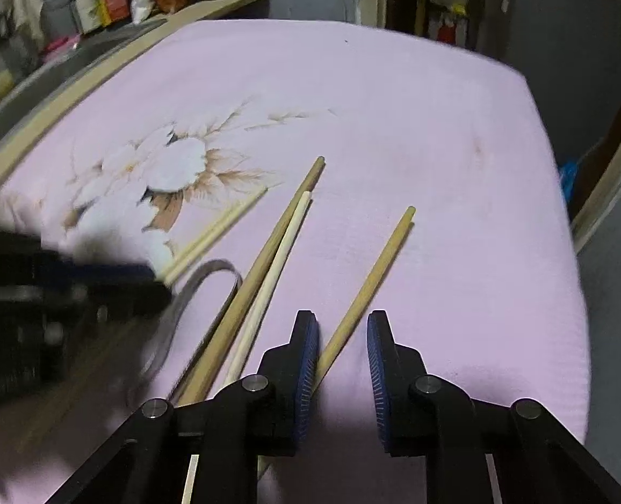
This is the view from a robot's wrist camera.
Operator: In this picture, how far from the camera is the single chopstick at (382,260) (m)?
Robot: roughly 0.143 m
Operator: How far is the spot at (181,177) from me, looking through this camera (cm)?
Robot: roughly 19.0 cm
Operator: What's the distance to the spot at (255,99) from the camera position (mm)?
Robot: roughly 233 mm
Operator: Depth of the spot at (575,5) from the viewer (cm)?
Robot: roughly 49.6 cm
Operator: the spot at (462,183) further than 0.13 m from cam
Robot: yes
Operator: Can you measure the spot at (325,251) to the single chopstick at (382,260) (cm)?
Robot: roughly 2.7 cm
